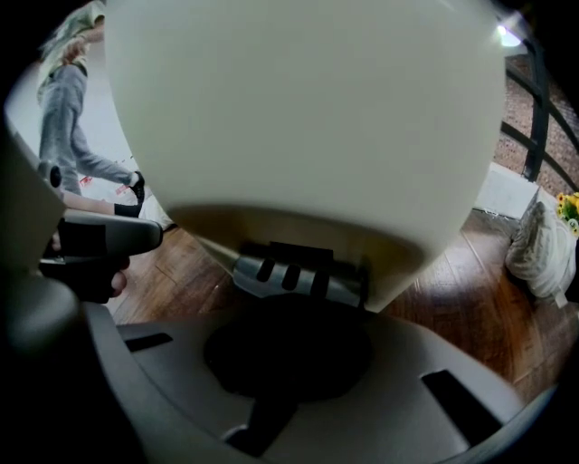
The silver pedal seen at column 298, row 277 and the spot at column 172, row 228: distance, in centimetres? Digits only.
35.0
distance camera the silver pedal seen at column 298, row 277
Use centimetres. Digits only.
11.6
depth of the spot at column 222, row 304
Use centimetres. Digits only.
12.3
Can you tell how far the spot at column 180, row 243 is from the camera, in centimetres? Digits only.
22.6
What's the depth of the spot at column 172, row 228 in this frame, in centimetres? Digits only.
28.3
